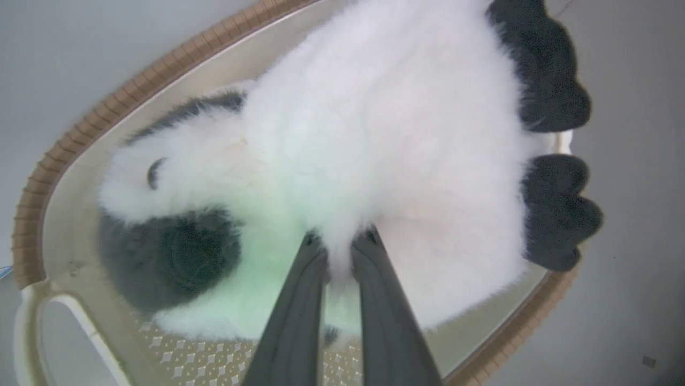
Operator: I want to know how far the point at 100,116 is from the camera. Answer in a sentence.
Robot: It's roughly 16.5 cm from the lens.
Operator: Can you tell if the point at 553,351 is more than 60 cm away from the camera? Return a boolean.
Robot: false
Operator: How much is the distance from the point at 613,257 to the point at 176,46? Tell me briefly.
Robot: Just about 47.8 cm.
Operator: Let me know the depth of the point at 613,257. Tell me briefly.
Robot: Around 30.1 cm.
